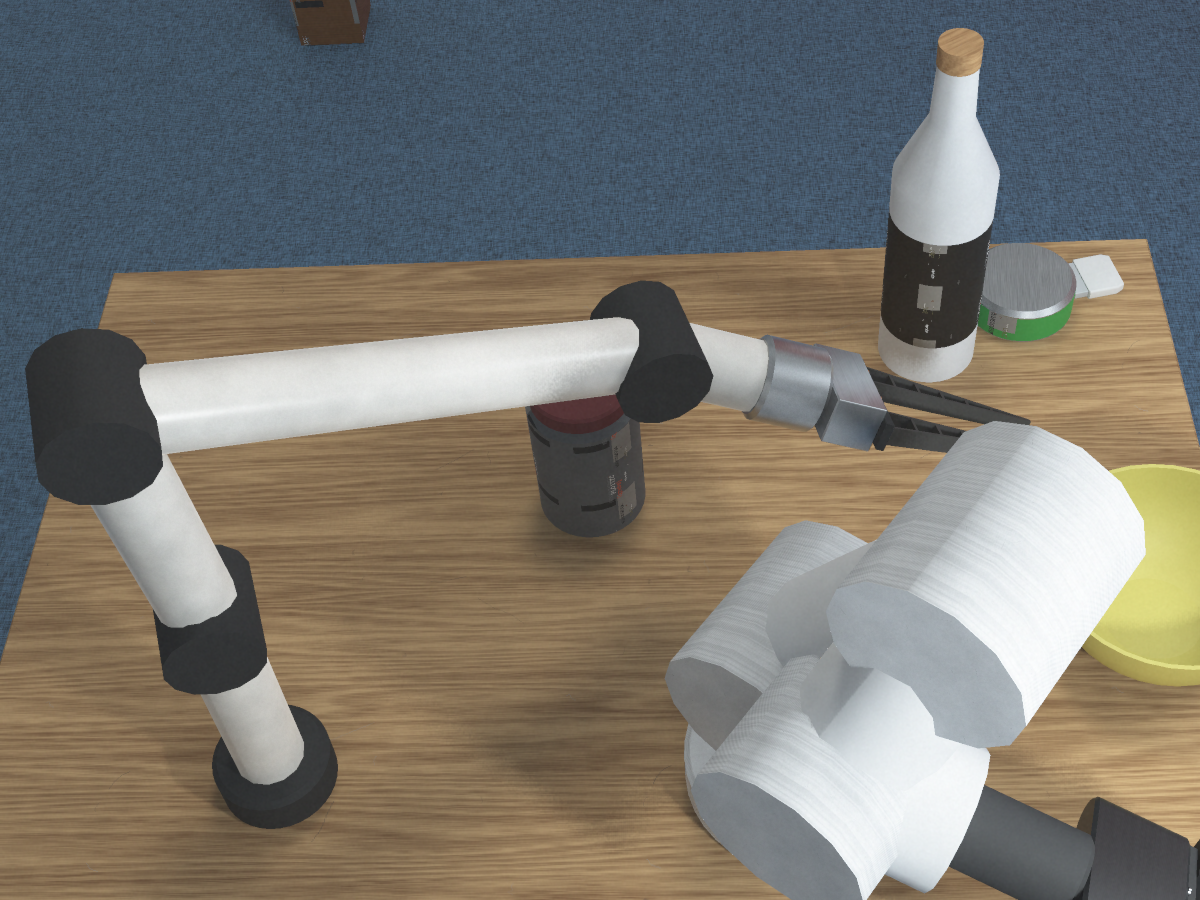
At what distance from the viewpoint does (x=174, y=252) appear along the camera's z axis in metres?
2.413

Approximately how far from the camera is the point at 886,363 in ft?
4.384

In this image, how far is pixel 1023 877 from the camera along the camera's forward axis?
876 mm

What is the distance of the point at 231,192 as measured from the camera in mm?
2485

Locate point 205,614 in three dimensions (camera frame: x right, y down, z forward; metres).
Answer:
(-0.224, 0.093, 0.951)

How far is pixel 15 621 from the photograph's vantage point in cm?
124.3

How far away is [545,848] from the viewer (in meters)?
1.097

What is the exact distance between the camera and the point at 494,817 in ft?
3.655

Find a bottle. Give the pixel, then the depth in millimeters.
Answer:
[939,225], 1193 millimeters

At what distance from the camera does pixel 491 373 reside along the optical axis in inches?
37.39

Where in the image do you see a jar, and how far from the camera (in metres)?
[587, 464], 1.177 metres

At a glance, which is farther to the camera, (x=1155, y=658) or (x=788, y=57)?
(x=788, y=57)

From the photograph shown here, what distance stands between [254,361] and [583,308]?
55.5cm

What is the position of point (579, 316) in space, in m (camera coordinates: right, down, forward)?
(-0.017, -0.111, 1.396)

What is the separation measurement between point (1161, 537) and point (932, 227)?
0.901ft

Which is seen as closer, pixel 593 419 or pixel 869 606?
pixel 869 606

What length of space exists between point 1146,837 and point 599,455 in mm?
446

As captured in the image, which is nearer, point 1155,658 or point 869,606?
point 869,606

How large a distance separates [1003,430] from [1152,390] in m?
0.531
